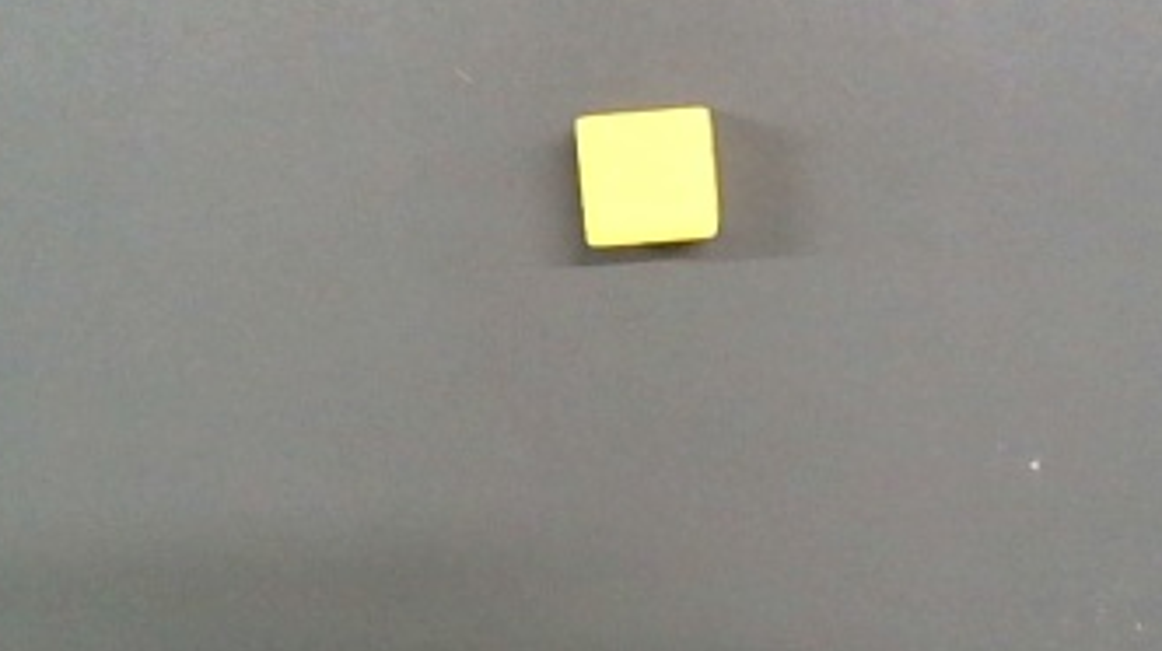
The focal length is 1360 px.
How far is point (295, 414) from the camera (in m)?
0.574
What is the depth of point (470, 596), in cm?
58.4
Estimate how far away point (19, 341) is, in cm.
57.0
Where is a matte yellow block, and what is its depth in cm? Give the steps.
Pixel: (642, 162)
Endpoints: (582, 182), (715, 172)
Apparent span = sqrt((715 - 582)^2 + (182 - 172)^2) = 133 px
True span: about 5.0 cm
Depth = focal length * true span / apparent span = 1360 * 5.0 / 133 = 51.1 cm
